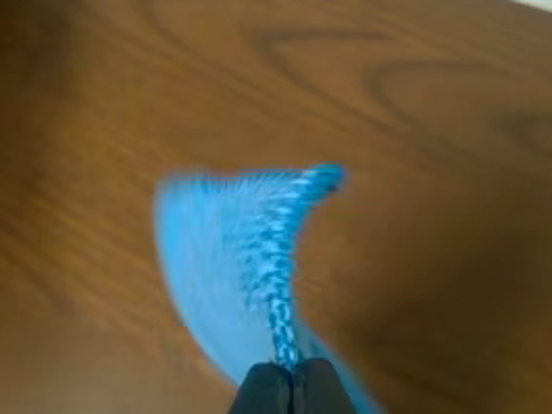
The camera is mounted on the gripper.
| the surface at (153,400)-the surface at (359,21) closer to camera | surface at (153,400) |
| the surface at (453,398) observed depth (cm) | 41.6 |
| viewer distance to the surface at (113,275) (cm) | 46.6 |
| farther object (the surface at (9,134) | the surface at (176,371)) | surface at (9,134) |
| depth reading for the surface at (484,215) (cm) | 45.6 |
